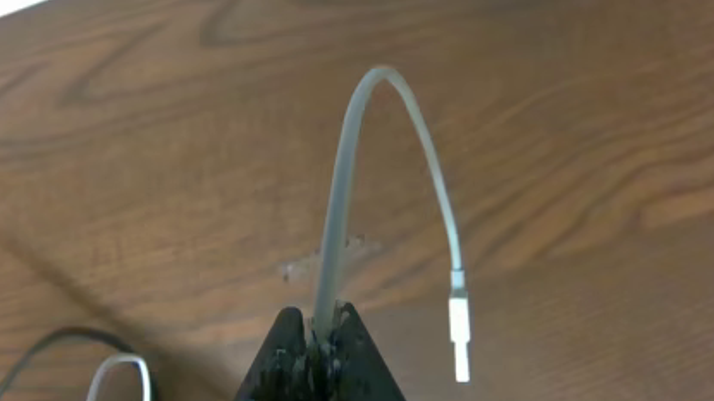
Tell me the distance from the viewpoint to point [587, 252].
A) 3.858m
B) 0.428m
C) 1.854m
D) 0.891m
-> B)
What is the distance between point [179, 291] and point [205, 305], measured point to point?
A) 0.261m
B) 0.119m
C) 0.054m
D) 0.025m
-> D)
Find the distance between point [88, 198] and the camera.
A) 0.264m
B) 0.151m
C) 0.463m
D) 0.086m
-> C)
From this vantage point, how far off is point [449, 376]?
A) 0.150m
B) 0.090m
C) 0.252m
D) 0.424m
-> D)
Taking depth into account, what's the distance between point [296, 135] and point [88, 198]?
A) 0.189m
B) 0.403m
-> A)
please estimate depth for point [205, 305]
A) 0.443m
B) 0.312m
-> A)
